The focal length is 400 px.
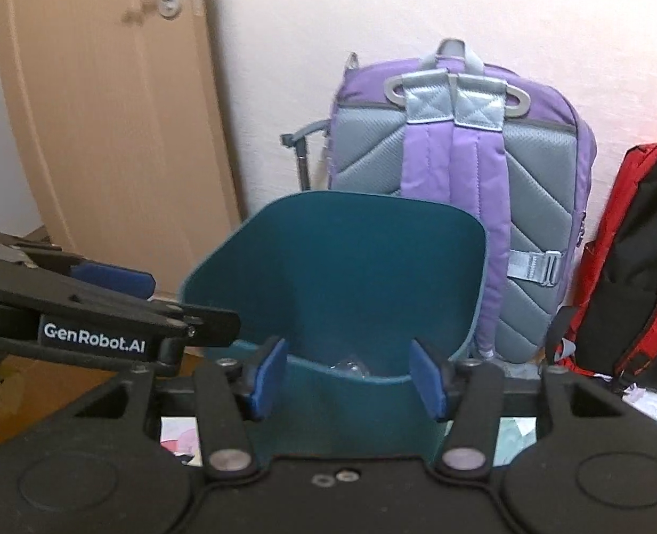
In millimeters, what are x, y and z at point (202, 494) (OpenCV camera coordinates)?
(-19, 33, 49)

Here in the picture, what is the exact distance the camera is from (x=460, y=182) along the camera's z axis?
0.373 metres

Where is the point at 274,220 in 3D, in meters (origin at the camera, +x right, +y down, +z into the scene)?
(-0.055, -0.048, 0.403)

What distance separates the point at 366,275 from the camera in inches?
17.55

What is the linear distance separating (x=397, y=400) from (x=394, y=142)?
0.286 m

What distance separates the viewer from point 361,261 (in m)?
0.439

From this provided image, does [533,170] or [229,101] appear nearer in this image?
[533,170]

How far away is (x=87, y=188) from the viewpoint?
2.877 ft

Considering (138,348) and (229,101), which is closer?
(138,348)

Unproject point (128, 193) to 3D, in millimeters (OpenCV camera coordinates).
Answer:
(-472, -168, 838)

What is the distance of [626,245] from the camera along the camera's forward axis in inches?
15.49

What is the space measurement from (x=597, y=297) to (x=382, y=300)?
0.290m

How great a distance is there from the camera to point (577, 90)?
0.407 m

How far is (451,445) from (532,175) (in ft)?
1.181

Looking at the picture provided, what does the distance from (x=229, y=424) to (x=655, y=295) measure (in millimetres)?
527

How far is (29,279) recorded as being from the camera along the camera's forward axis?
4.20 inches

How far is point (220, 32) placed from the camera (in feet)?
2.141

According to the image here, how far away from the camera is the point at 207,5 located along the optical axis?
0.628 meters

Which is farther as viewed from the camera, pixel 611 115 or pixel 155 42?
pixel 155 42

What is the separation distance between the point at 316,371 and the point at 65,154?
97.5 cm

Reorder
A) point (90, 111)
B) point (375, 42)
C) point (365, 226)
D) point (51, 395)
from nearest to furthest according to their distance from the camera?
1. point (365, 226)
2. point (375, 42)
3. point (90, 111)
4. point (51, 395)

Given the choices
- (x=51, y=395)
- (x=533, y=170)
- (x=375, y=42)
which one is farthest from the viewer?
(x=51, y=395)

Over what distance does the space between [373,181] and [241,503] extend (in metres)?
0.424
